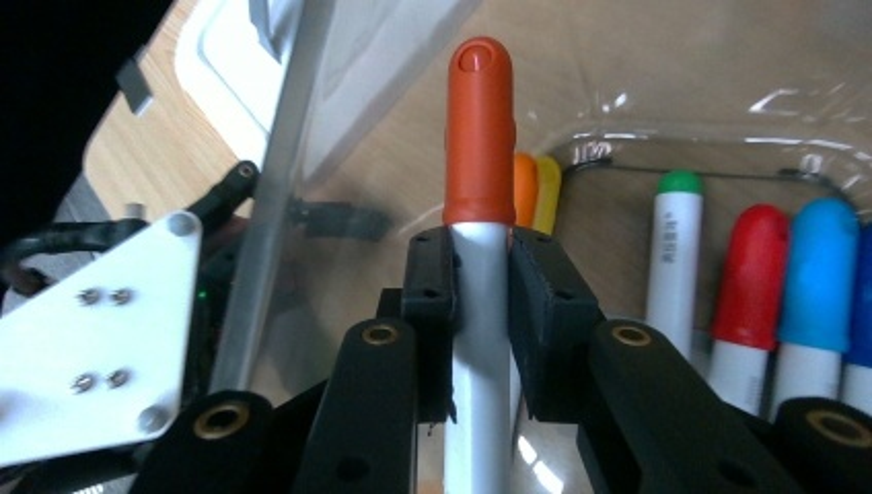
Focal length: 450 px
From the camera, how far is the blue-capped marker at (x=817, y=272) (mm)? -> 137 mm.
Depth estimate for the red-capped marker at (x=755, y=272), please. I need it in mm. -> 144 mm.
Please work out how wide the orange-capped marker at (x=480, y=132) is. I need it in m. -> 0.018 m.
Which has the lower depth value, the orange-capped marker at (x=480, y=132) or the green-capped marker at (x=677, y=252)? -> The orange-capped marker.
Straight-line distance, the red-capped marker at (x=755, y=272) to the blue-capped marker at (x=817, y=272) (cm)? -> 1.6 cm.
